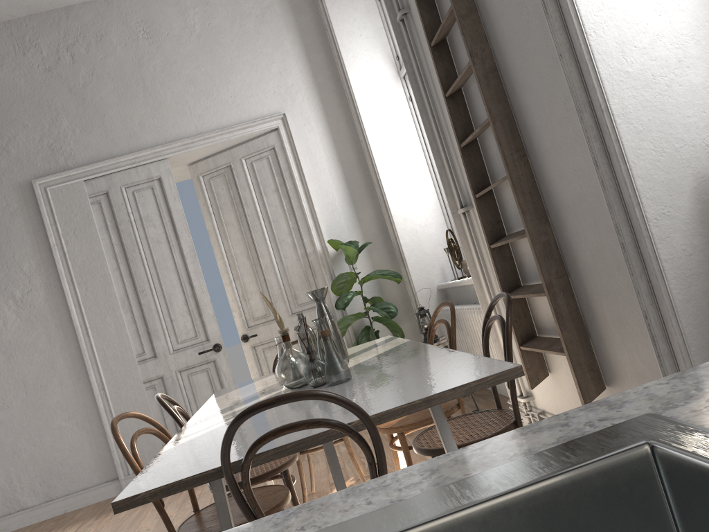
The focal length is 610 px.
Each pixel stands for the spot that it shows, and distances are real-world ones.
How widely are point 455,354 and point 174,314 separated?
4.04 m

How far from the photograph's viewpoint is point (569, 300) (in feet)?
8.17

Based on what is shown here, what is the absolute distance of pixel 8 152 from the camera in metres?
5.58

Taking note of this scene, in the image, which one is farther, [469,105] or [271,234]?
[271,234]

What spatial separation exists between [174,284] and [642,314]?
178 inches

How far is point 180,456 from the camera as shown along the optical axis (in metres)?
1.84

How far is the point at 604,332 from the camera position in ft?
7.77

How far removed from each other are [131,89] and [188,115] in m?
0.57

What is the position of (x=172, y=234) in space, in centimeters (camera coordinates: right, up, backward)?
(-169, 34, -572)

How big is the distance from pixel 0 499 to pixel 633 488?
6261 mm

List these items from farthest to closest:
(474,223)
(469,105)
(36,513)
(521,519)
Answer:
(36,513) > (474,223) > (469,105) > (521,519)

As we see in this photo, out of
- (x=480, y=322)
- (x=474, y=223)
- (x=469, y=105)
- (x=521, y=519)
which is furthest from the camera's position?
(x=480, y=322)

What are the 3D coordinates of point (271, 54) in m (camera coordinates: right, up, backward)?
(-0.80, 2.08, -5.90)

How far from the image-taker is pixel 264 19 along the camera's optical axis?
591cm

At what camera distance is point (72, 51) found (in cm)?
570

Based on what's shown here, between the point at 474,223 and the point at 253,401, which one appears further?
the point at 474,223

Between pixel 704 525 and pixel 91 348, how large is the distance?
19.1 feet

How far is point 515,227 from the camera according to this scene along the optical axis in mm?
2901

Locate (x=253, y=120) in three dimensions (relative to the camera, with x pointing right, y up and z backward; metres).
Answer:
(-0.95, 1.42, -5.78)

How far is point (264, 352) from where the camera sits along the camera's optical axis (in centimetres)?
605

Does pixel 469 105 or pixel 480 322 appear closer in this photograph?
pixel 469 105

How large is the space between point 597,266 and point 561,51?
0.78m

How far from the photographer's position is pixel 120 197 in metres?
5.68
